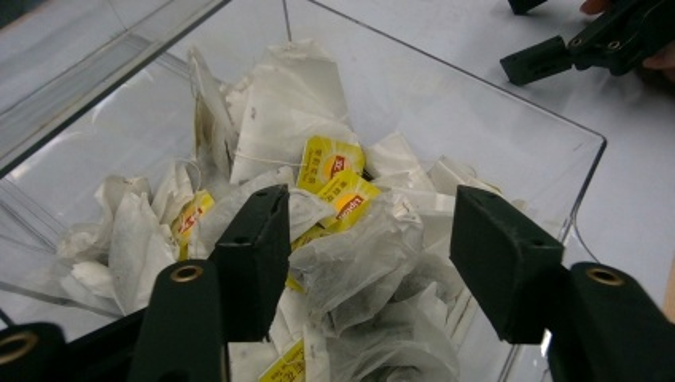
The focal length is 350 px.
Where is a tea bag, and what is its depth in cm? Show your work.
Location: (83, 245)
Edges: (75, 259), (133, 178)
Size in pixels = sqrt((133 - 75)^2 + (259 - 178)^2) = 100 px
Actual size ≈ 4.3 cm
Distance = focal length * actual size / size in pixels = 350 * 4.3 / 100 = 15.1 cm
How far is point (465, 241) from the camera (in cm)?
9.2
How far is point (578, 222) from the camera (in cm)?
20.3
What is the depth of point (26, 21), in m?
0.285
